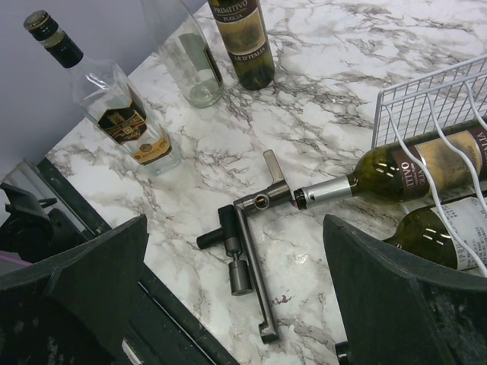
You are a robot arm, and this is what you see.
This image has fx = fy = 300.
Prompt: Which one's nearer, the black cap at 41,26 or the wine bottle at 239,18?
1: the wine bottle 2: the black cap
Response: 2

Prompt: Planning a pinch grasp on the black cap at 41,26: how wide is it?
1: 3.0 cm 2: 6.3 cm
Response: 1

